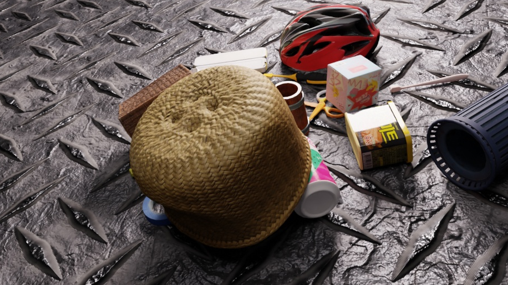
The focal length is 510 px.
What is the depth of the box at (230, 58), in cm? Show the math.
Edges: (193, 60), (267, 60)
True size ≈ 20.2 cm
Apparent size = 267 - 193 = 74 px
Depth = focal length × true size / apparent size = 510 × 20.2 / 74 = 139.2 cm
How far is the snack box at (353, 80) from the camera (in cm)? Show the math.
Edges: (353, 56), (353, 111)
True size ≈ 12.3 cm
Apparent size = 111 - 56 = 55 px
Depth = focal length × true size / apparent size = 510 × 12.3 / 55 = 114.1 cm
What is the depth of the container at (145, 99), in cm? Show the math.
Edges: (181, 64), (122, 126)
True size ≈ 19.3 cm
Apparent size = √((181 - 122)² + (126 - 64)²) = 86 px
Depth = focal length × true size / apparent size = 510 × 19.3 / 86 = 114.5 cm
